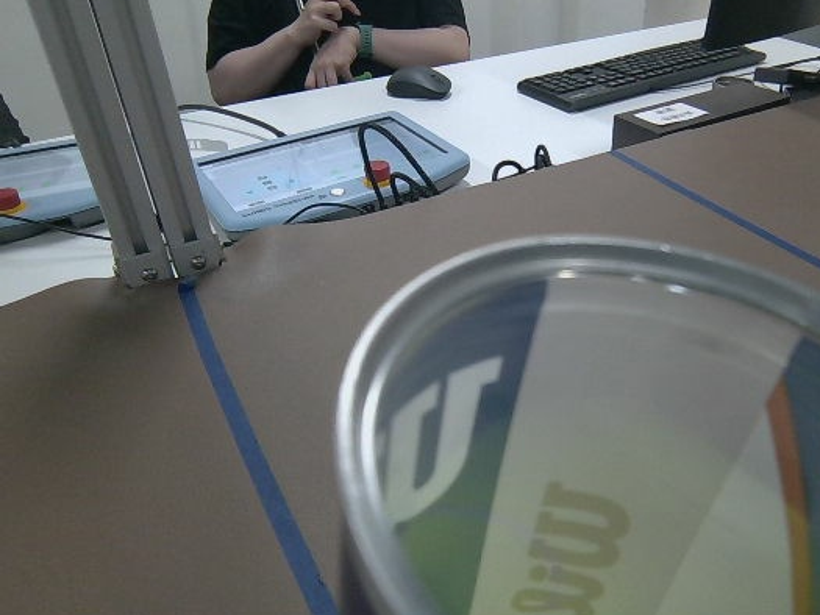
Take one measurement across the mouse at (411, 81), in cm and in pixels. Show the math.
Physical span ~ 10.1 cm
Opposite edges: (388, 80), (450, 85)
Apparent span = sqrt((450 - 388)**2 + (85 - 80)**2) = 62 px
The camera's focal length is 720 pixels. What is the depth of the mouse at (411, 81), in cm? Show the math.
Depth = focal length * physical span / apparent span = 720 * 10.1 / 62 = 117.3 cm
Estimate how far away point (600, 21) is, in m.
2.286
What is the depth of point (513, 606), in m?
0.173
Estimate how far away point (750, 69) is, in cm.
121.8
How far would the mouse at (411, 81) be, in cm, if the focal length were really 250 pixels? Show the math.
Depth = focal length * physical span / apparent span = 250 * 10.1 / 62 = 40.7 cm
